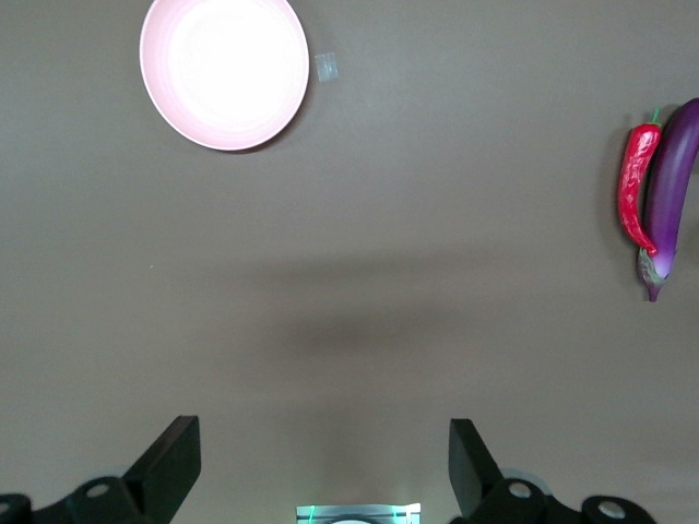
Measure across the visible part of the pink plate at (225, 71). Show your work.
Physical size ~ 19.7 cm
Edges: (142, 75), (308, 75)
Size in pixels = 308 - 142 = 166 px
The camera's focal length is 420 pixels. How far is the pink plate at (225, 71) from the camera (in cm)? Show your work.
Distance = focal length * physical size / size in pixels = 420 * 19.7 / 166 = 49.8 cm
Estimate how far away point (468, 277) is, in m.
0.568
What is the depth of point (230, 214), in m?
0.556
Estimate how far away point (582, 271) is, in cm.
56.3
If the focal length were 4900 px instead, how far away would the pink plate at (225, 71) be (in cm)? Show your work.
Distance = focal length * physical size / size in pixels = 4900 * 19.7 / 166 = 581.5 cm
